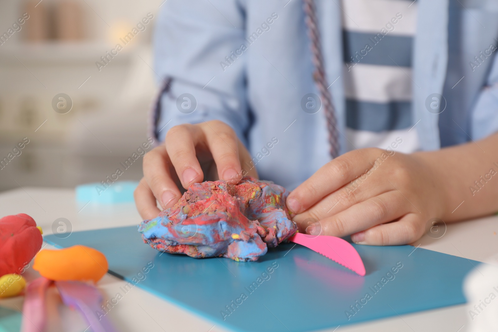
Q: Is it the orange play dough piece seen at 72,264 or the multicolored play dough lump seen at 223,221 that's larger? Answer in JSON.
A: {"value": "multicolored play dough lump"}
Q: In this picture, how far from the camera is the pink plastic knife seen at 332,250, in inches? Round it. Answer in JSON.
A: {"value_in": 17}
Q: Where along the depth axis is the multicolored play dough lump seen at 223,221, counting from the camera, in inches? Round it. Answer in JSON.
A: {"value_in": 17}
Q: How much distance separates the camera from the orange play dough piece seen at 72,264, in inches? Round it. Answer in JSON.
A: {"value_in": 15}
